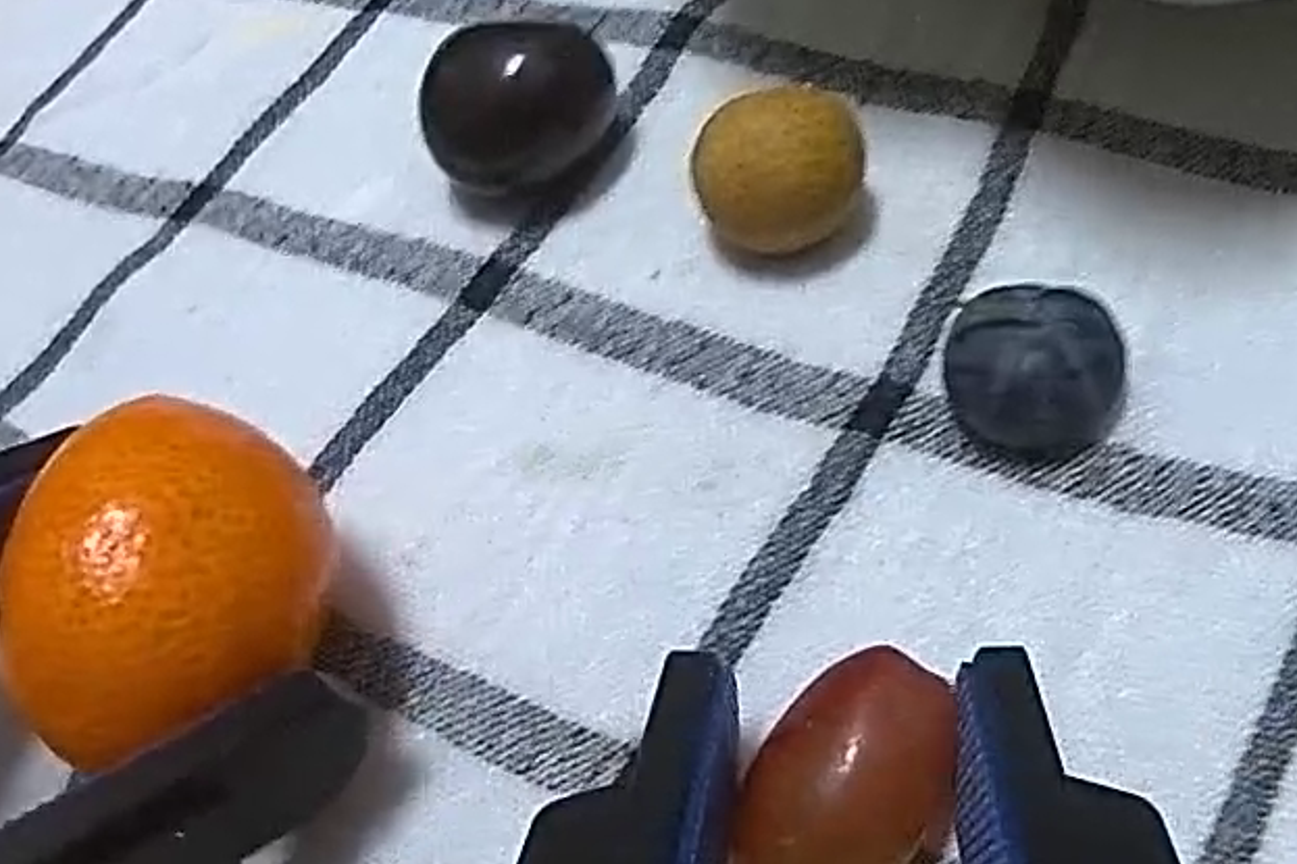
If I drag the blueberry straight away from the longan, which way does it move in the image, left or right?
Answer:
right
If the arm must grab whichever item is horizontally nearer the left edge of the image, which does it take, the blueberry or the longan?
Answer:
the longan
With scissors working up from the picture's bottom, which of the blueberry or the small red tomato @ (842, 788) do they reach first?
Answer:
the small red tomato
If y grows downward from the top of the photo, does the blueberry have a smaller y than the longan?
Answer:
no
